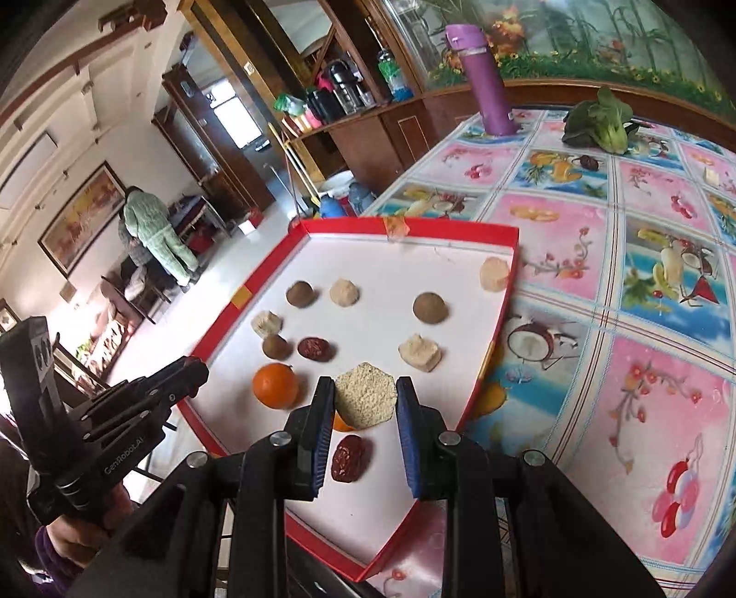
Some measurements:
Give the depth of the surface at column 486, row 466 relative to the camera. 0.062 metres
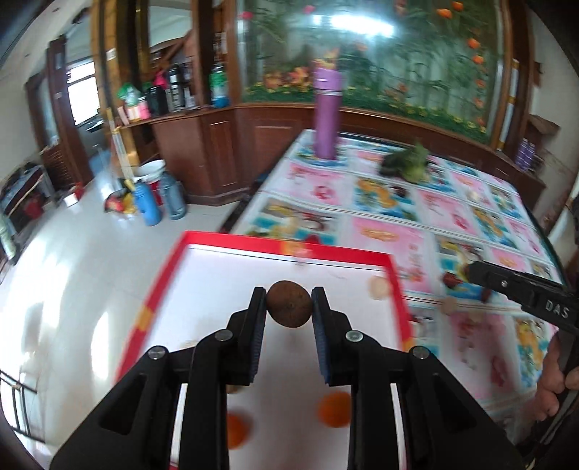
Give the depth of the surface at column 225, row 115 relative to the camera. 1.233 metres
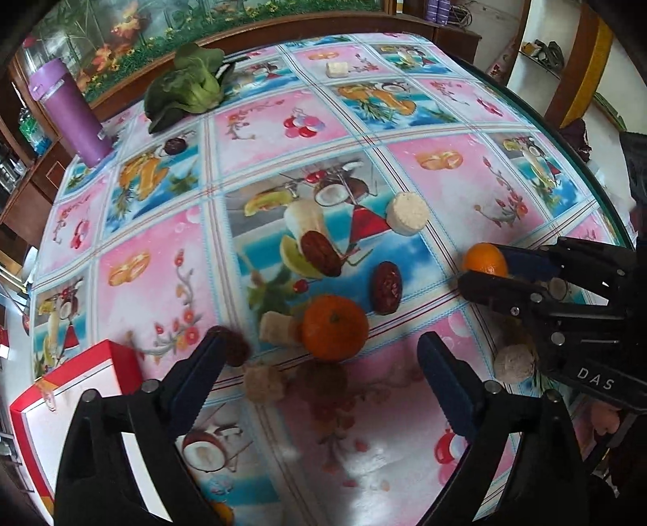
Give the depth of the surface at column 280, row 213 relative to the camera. 0.175 metres
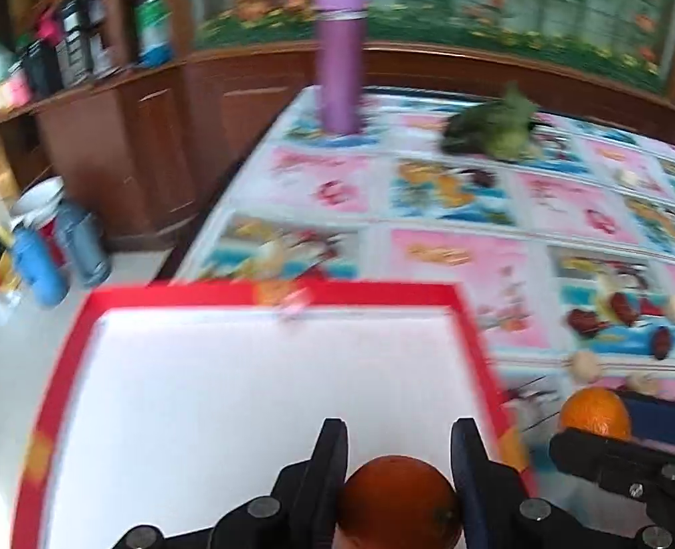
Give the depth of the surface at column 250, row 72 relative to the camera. 1.254 metres
